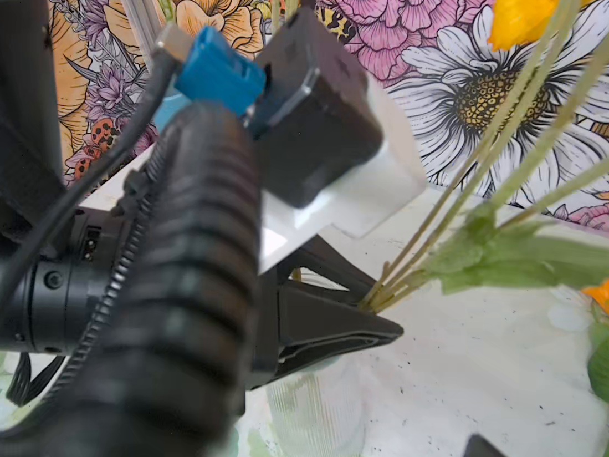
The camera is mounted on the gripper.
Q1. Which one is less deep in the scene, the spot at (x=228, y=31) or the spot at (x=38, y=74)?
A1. The spot at (x=38, y=74).

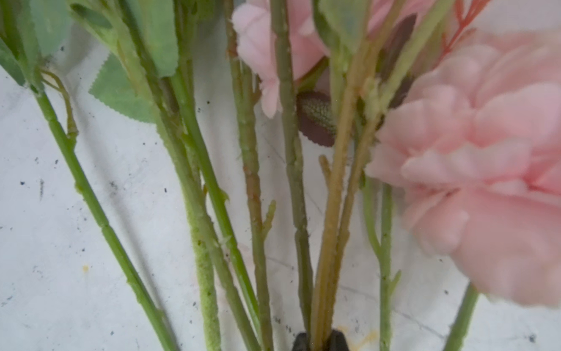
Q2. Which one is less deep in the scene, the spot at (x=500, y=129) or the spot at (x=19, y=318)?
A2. The spot at (x=500, y=129).

